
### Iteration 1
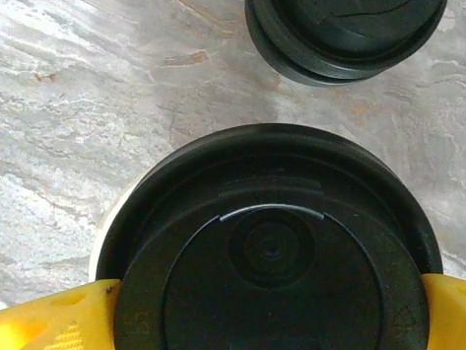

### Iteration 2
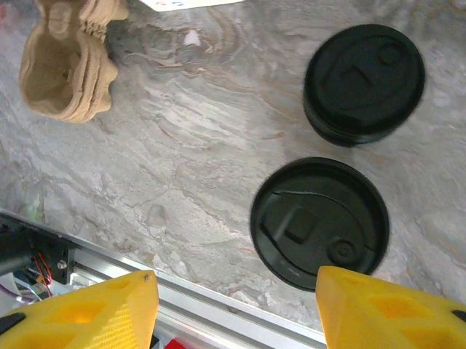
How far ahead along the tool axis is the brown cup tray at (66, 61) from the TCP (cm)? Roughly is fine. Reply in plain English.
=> In the gripper's forward direction, the gap from the tips to the brown cup tray at (66, 61) measures 32 cm.
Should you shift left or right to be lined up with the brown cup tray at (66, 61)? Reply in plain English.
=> To bring the tool in line with the brown cup tray at (66, 61), nudge it left.

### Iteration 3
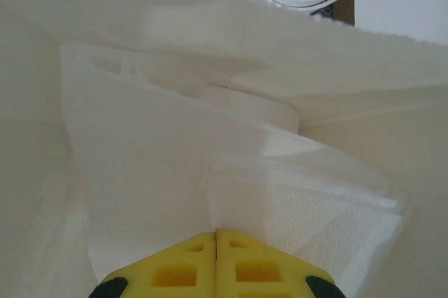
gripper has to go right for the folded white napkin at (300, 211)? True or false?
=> True
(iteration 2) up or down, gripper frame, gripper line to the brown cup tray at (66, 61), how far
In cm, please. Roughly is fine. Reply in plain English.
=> In the gripper frame, the brown cup tray at (66, 61)'s up/down displacement from the approach line is 5 cm up.
